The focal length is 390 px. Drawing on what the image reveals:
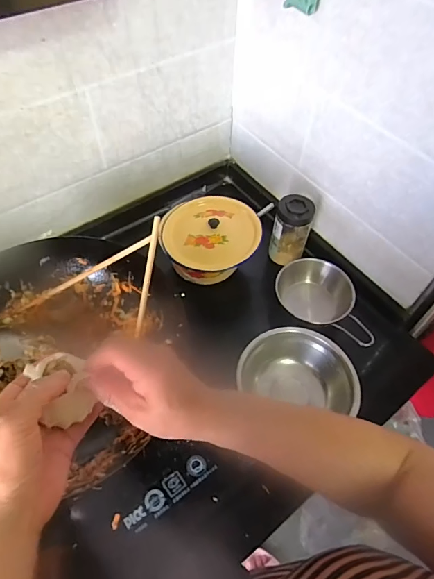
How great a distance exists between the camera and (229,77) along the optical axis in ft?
2.345

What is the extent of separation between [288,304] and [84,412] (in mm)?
437

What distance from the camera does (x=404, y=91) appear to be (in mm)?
486

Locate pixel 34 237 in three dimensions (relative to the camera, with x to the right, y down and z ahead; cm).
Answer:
(-31.8, -9.1, 68.3)

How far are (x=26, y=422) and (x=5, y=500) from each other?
1.89 inches

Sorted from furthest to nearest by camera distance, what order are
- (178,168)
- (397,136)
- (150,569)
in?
(178,168)
(397,136)
(150,569)

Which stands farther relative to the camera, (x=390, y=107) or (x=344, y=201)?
(x=344, y=201)

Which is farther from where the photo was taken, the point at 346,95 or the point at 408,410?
the point at 408,410

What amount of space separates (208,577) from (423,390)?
26.27 inches

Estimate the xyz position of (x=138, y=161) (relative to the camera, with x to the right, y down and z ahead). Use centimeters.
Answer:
(-14.5, -23.5, 72.2)

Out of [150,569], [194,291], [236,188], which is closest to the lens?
[150,569]

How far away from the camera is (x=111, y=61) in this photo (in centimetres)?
57.2

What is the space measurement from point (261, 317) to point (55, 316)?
1.274ft

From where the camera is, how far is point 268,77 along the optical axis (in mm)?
660

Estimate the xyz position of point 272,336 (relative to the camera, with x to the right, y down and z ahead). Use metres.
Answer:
(0.085, 0.071, 0.595)

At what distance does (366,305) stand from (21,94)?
61.6 cm

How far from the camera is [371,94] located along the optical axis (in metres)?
0.524

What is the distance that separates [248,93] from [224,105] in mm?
69

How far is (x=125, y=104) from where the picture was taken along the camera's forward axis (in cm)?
63.1

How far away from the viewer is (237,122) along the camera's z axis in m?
0.788

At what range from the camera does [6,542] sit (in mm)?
247

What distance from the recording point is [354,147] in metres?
0.589

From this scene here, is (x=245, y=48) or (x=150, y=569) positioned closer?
(x=150, y=569)
